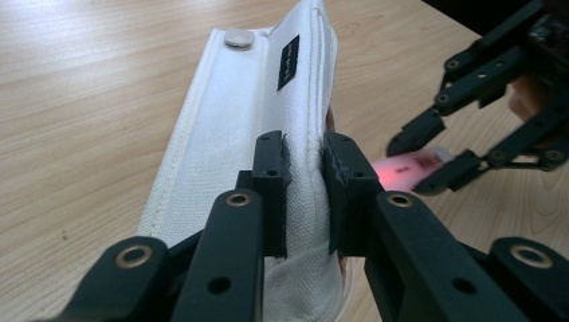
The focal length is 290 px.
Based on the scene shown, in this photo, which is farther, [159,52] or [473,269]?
[159,52]

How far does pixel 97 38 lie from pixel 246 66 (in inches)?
5.08

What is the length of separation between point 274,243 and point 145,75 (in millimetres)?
207

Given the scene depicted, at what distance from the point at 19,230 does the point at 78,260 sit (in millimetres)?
35

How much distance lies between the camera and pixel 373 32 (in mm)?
392

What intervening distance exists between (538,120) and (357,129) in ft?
0.420

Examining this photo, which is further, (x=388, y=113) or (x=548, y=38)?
(x=388, y=113)

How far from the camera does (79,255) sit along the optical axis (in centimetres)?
14.6

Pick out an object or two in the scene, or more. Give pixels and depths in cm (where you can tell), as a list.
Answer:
- metal snap (239,38): 27.2 cm
- small black label (289,62)
- highlighter (405,164): 18.5 cm

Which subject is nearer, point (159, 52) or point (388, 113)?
point (159, 52)

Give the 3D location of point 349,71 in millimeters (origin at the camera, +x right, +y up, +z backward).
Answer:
(70, 97, -315)

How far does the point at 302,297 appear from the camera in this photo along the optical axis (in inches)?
3.76

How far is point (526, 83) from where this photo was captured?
0.181 metres

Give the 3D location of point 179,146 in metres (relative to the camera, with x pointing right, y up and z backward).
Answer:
(-0.071, 0.010, -0.197)

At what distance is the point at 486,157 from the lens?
164 millimetres

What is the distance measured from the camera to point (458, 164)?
0.552ft

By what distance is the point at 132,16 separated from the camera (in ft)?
0.913

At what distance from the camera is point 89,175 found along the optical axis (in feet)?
0.568
